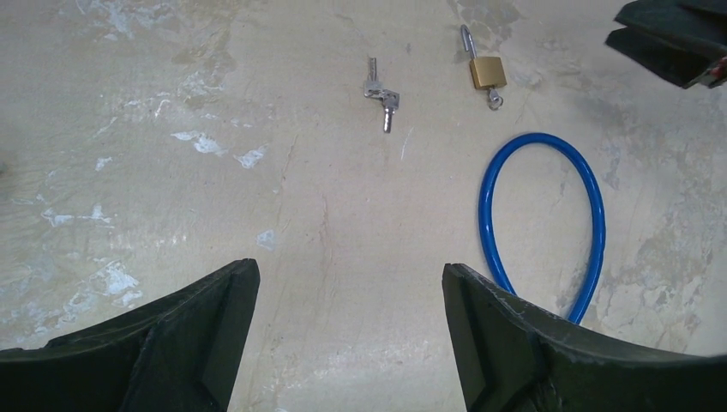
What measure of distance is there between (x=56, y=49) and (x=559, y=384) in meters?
0.368

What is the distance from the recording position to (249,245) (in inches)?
12.02

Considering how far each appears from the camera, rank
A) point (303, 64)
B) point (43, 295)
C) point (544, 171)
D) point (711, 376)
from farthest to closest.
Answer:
point (544, 171)
point (303, 64)
point (43, 295)
point (711, 376)

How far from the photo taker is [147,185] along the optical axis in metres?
0.283

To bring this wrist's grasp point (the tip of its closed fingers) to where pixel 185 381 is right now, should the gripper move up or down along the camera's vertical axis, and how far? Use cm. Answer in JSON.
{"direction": "down", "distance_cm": 1.8}

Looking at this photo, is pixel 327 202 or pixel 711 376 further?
pixel 327 202

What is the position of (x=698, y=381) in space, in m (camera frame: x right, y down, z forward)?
(0.036, 0.019, 0.040)

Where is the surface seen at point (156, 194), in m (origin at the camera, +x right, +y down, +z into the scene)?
(-0.166, -0.011, 0.285)

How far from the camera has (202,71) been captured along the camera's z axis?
30.3 centimetres

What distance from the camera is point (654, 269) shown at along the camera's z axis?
1.533 ft

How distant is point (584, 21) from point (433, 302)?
40.3 centimetres

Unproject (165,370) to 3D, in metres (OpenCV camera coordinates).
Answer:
(-0.045, 0.035, 0.080)

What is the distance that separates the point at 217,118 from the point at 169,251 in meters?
0.114

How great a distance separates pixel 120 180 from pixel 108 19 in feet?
0.416

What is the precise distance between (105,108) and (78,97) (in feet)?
0.062

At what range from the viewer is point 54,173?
0.264m

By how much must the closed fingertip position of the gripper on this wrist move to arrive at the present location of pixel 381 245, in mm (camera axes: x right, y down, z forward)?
(20, 9, 196)

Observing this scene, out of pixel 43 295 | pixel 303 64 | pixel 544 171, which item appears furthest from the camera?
pixel 544 171

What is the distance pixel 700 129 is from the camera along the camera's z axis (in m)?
0.524

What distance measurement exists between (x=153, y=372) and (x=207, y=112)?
0.883 feet

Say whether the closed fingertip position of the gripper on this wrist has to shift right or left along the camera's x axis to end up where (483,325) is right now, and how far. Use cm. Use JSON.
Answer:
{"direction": "right", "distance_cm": 3.9}

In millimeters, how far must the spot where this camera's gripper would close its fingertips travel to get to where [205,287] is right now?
58

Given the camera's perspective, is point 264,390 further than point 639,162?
No

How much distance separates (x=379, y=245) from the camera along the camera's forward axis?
1.127 ft

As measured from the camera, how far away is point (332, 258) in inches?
12.90

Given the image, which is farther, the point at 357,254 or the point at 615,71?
the point at 615,71

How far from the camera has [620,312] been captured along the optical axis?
44.1 centimetres
